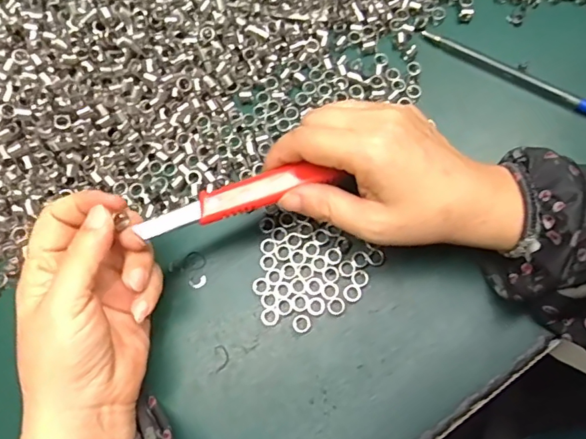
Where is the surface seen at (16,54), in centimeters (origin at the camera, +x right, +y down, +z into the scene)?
(-18.4, -11.0, 33.2)

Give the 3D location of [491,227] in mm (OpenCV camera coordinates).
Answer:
(102, 4, 258)

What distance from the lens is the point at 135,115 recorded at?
346 mm

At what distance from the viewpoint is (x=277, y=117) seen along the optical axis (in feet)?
1.143

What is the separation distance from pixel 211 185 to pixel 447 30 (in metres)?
0.207

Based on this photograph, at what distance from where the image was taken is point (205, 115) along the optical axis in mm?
352

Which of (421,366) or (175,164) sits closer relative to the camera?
(421,366)

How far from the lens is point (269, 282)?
0.321m

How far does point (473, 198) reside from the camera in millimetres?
254

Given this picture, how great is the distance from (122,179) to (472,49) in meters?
0.265

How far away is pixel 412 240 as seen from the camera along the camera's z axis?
0.259m

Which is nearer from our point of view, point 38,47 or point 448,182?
point 448,182

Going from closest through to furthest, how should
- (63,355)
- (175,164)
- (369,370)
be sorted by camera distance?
(63,355)
(369,370)
(175,164)

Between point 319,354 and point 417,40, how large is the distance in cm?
23.3

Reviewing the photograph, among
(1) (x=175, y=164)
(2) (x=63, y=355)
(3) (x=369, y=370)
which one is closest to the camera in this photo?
(2) (x=63, y=355)

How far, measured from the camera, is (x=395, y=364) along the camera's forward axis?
0.312m

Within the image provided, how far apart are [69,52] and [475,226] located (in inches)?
11.07

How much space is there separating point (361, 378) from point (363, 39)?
233 millimetres

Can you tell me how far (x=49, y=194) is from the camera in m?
0.337

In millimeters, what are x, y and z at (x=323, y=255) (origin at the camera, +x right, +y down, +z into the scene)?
(20, 22, 322)

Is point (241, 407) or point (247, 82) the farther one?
point (247, 82)

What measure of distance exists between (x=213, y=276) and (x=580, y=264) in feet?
0.703

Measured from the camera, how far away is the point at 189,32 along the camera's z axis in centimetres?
34.5
